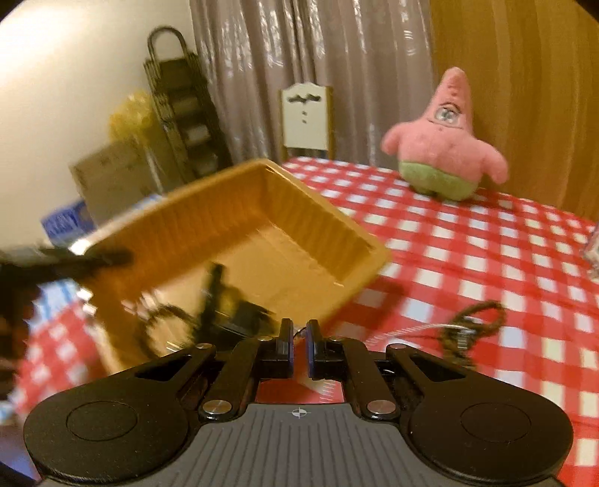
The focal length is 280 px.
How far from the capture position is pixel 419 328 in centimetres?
24.4

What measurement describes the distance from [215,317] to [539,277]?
380 mm

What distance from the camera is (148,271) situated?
0.948ft

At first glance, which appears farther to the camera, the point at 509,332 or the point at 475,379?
the point at 509,332

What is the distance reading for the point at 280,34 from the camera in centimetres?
125.1

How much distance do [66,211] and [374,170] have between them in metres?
1.092

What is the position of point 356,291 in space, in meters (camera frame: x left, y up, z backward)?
(-0.048, -0.028, -0.234)

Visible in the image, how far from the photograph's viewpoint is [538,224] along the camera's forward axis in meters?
0.347

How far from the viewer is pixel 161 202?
0.274 m

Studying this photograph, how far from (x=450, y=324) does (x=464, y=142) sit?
0.310m

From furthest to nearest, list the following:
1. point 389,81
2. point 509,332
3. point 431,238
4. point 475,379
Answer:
point 389,81, point 431,238, point 509,332, point 475,379

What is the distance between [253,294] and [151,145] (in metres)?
1.853

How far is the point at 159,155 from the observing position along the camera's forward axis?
1.721 m

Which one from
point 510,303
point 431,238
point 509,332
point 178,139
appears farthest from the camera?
point 178,139

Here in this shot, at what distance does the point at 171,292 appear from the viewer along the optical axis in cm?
27.9

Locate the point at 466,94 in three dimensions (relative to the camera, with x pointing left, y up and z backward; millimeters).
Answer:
(-288, 282, -358)

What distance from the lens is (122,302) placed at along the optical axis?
25.5 cm

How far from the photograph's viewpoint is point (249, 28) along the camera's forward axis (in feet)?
4.293

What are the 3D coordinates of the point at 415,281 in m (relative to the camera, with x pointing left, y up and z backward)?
(-0.130, -0.026, -0.296)

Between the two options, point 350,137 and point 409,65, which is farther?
point 350,137

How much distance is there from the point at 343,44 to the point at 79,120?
1700 mm

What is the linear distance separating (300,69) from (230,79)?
25.13 inches
